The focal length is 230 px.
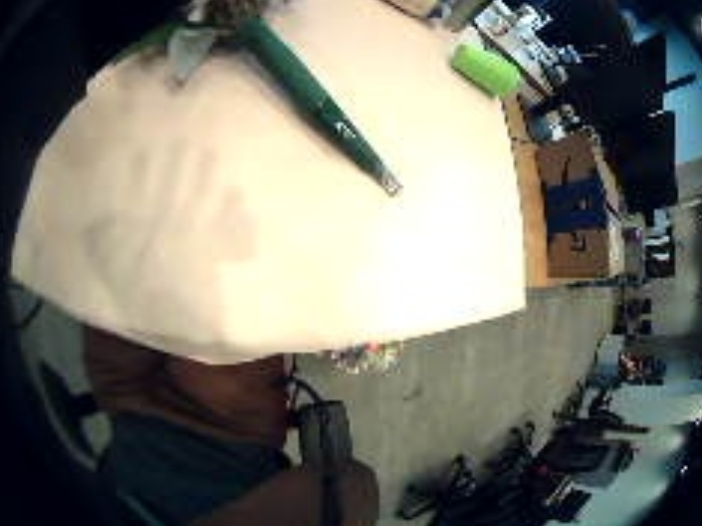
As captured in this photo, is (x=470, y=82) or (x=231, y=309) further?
(x=470, y=82)

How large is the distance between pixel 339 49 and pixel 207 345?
0.361 m

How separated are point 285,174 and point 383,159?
0.377 feet

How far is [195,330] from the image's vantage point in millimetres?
176

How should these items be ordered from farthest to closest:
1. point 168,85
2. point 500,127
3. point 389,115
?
1. point 500,127
2. point 389,115
3. point 168,85

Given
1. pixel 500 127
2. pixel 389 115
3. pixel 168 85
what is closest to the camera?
pixel 168 85

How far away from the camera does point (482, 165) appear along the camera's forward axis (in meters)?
0.320

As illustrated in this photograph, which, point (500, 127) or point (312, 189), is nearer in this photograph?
point (312, 189)

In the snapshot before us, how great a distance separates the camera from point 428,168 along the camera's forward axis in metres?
0.272

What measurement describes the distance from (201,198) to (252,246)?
61 mm

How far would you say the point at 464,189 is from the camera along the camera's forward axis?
0.985 feet

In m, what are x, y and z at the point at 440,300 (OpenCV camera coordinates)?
(0.112, 0.049, 0.280)

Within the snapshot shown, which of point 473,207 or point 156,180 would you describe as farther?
point 473,207

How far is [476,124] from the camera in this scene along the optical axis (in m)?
0.317

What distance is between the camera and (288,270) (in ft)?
0.680

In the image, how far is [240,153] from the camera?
18.1cm

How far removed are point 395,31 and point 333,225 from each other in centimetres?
34.0

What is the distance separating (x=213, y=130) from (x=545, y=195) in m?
0.713

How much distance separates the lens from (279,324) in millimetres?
208

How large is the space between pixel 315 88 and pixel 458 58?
12.08 inches

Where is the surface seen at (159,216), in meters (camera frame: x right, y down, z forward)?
(-0.162, -0.033, 0.157)

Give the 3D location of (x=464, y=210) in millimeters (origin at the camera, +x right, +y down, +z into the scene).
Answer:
(162, -71, 301)

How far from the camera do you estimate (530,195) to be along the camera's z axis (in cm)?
45.3
